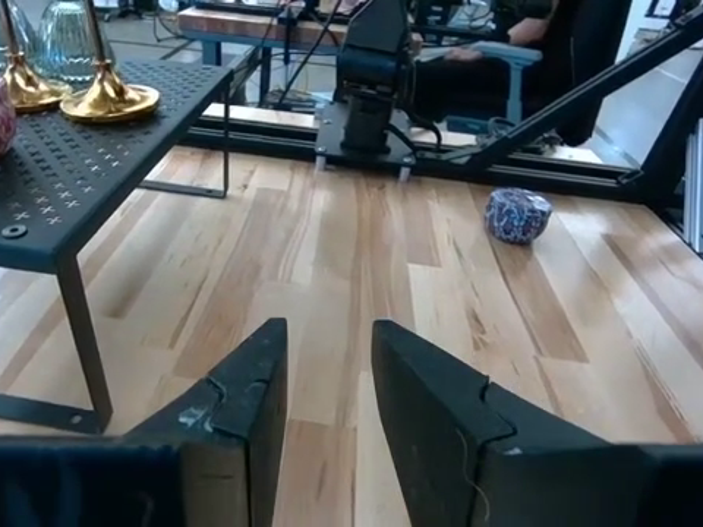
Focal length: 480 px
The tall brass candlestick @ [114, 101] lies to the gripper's left.
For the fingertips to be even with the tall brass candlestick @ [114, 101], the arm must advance 24 cm.
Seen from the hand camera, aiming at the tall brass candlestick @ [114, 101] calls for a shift up.
